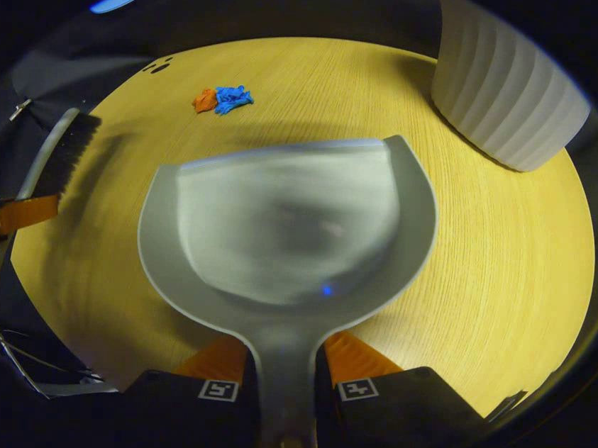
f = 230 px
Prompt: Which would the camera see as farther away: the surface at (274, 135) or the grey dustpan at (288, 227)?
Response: The surface at (274, 135)

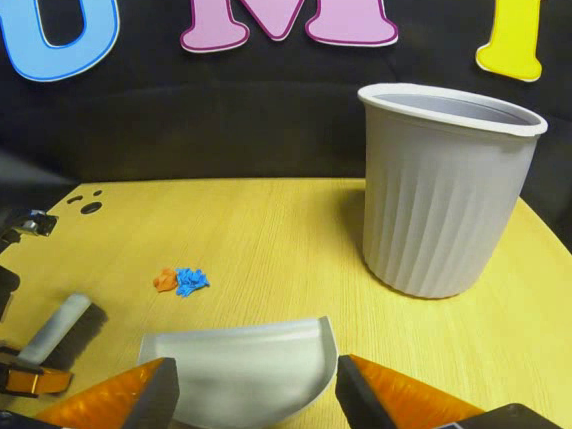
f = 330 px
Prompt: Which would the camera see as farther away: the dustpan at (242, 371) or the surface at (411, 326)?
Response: The surface at (411, 326)

